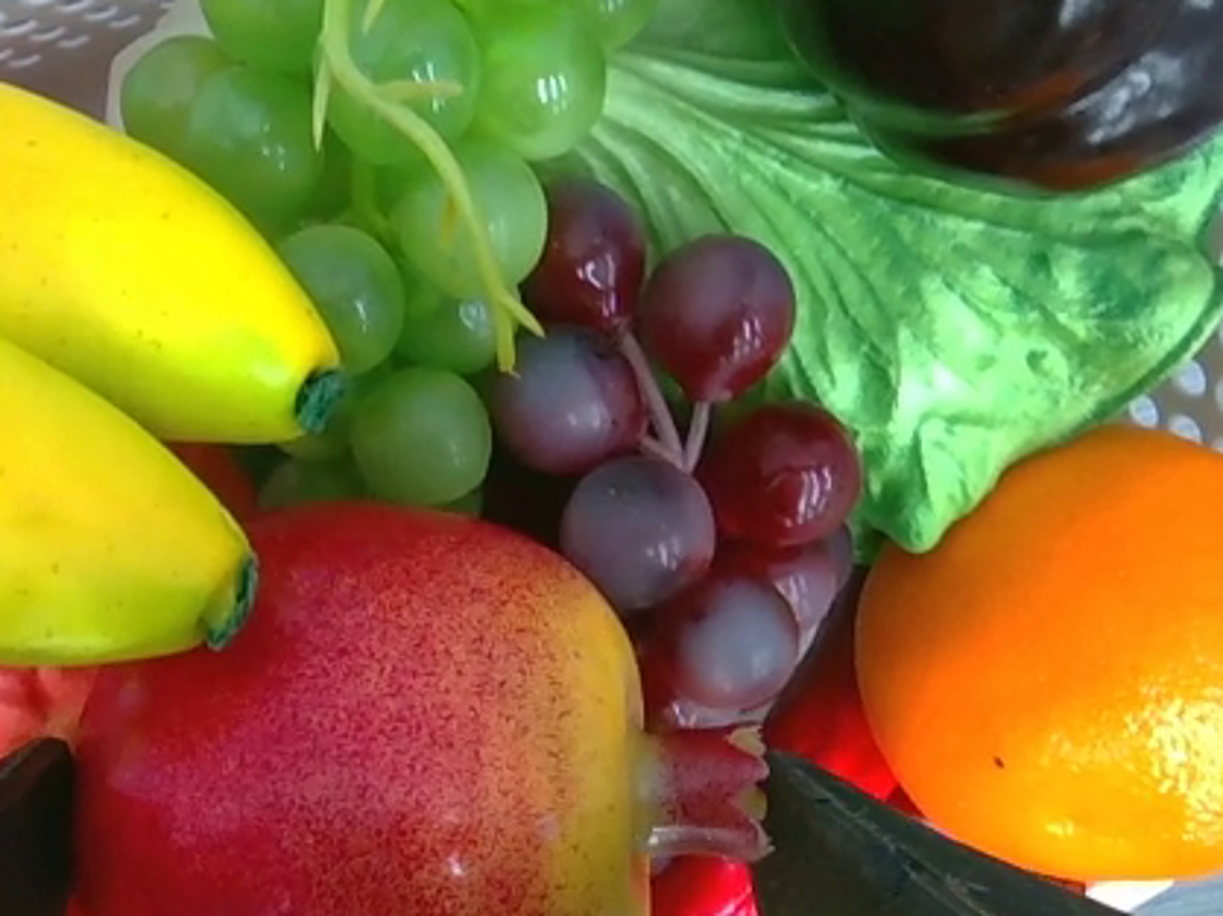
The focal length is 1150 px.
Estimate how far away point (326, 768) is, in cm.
11.8
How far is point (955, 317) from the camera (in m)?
0.164
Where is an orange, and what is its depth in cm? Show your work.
Position in the image: (1116, 683)
Endpoints: (1034, 458), (1207, 871)
Span in pixels = √((1207 - 1034)² + (871 - 458)²) = 448 px
Real span ≈ 7.0 cm
Depth = focal length × real span / span in pixels = 1150 × 7.0 / 448 = 18.0 cm
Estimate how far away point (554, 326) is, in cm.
15.4
